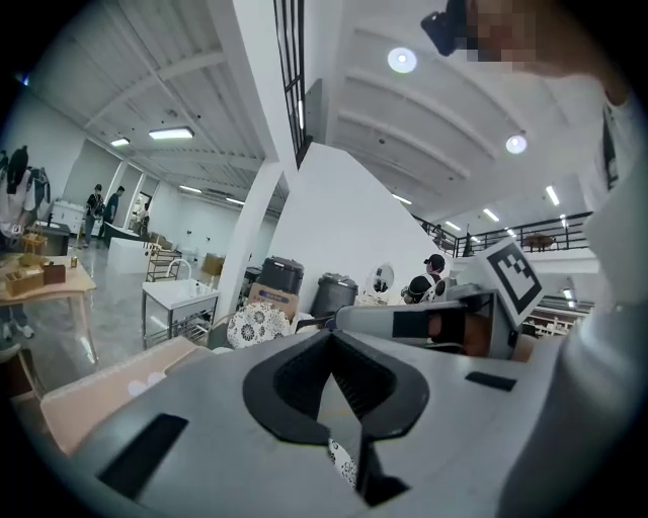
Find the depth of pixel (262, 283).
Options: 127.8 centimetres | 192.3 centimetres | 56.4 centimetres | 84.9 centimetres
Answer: 192.3 centimetres
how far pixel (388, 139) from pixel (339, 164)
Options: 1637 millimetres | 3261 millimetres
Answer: 3261 millimetres
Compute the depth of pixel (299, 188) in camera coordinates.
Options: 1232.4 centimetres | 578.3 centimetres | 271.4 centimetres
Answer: 271.4 centimetres
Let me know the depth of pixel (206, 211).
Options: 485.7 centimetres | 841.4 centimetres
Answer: 485.7 centimetres
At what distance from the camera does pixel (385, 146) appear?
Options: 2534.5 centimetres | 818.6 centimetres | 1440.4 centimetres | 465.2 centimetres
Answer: 465.2 centimetres
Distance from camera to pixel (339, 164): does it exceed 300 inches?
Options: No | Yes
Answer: No
